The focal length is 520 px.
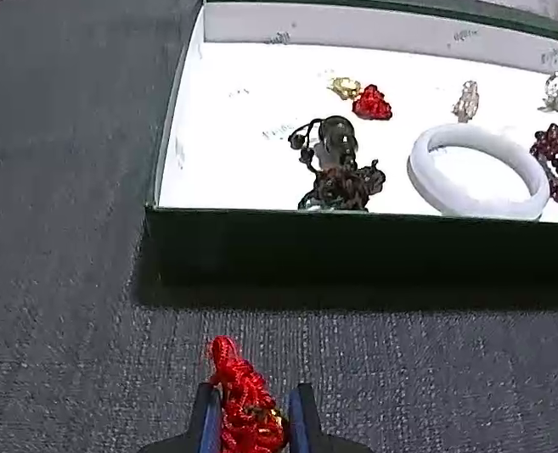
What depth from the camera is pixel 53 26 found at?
0.359 m

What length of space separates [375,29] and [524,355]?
0.238 meters

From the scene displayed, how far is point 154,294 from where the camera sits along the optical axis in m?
0.177

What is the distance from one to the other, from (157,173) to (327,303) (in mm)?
74

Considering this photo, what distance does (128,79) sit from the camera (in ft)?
0.949

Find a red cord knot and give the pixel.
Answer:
(244, 438)

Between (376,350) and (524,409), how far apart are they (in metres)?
0.055

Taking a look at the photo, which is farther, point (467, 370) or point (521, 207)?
point (521, 207)

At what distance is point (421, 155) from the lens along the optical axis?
23.1 cm

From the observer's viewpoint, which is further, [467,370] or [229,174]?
[229,174]

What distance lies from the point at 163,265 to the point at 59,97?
0.157m

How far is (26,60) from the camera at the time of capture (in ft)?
1.017

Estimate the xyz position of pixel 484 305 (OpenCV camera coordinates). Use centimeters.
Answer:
(7.7, 2.8, 18.3)

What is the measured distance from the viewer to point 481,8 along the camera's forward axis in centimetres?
50.2

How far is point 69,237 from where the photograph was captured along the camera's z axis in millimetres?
194

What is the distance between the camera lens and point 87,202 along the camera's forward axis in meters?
0.210

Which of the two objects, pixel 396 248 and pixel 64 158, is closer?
pixel 396 248

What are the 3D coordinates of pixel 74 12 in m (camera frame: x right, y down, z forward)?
(-0.173, -0.188, 0.401)
